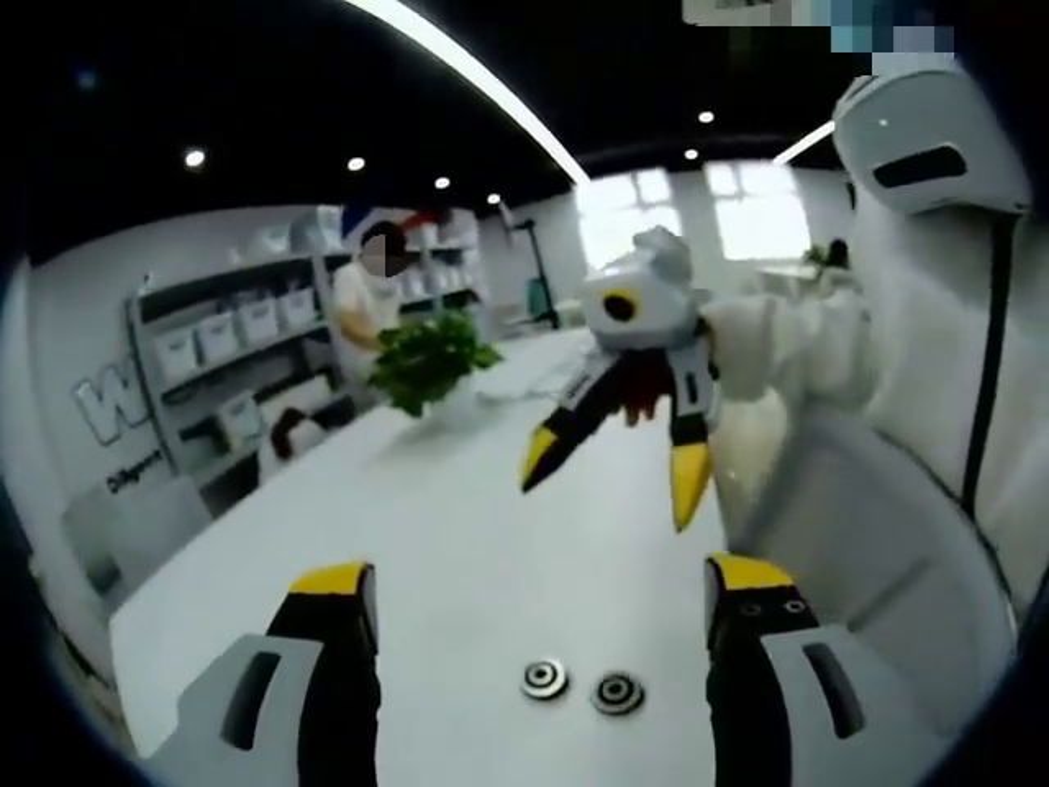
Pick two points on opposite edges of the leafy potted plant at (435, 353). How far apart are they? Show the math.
Actual size ~ 28.7 cm
Edges: (401, 409), (460, 314)
Apparent size = sqrt((460 - 401)**2 + (409 - 314)**2) = 112 px
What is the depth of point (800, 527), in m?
0.257
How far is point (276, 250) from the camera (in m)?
1.755
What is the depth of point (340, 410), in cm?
269.0
